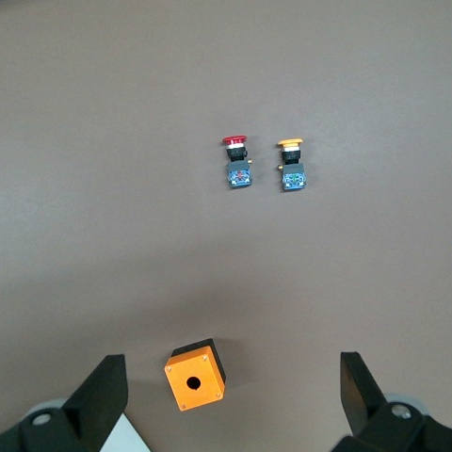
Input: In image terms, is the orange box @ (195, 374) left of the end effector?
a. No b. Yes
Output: b
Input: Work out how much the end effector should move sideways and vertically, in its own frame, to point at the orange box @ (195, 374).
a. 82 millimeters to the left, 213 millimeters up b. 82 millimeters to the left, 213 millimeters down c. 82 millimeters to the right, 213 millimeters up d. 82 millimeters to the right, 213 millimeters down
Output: b
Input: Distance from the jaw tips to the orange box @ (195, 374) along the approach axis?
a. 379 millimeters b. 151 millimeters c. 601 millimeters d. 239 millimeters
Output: a
